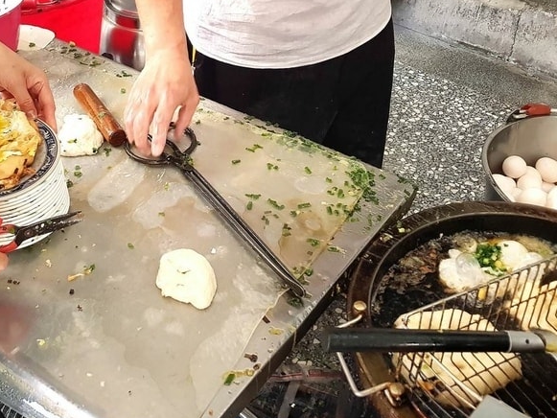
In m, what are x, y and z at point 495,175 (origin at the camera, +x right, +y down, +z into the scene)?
(0.84, -0.13, 2.82)

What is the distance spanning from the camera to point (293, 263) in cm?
143

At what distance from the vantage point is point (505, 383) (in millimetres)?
1366

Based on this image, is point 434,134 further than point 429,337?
Yes

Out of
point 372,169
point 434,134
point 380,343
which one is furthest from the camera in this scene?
point 434,134

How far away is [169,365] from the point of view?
4.05ft

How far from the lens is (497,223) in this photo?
172cm

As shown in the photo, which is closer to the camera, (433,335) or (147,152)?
(433,335)

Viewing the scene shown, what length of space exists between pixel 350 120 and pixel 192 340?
46.6 inches

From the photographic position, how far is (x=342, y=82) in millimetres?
2125

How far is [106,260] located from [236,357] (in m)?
0.34

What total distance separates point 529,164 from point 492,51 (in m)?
1.36

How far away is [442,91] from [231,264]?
2741 mm

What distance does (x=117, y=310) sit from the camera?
4.32 ft

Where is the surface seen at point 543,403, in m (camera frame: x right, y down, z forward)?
(0.48, 0.35, 1.35)

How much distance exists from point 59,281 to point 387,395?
2.11 ft

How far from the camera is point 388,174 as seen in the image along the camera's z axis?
1.69 m

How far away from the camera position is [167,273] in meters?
1.36

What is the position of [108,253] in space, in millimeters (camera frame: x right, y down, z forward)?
(-342, 90, 1416)

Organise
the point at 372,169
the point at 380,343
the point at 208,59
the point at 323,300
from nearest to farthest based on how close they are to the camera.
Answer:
the point at 380,343, the point at 323,300, the point at 372,169, the point at 208,59

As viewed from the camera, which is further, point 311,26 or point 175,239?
point 311,26

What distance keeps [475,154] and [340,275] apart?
2.21 m

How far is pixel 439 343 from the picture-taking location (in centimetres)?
111
